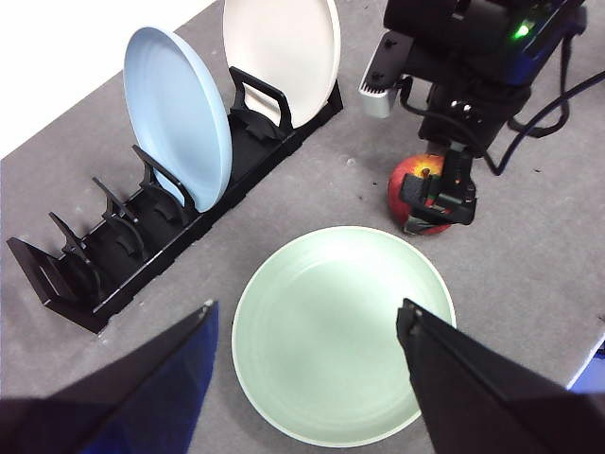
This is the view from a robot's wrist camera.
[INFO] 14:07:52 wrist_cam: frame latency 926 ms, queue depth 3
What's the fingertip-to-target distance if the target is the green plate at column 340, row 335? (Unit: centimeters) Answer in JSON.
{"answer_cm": 28.0}
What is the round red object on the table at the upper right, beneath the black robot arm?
It looks like a red apple.
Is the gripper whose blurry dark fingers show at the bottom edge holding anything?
No, its fingers are open and it doesn't appear to be holding anything.
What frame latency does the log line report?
926 ms
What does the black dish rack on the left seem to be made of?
It seems to be made of black plastic or coated metal.
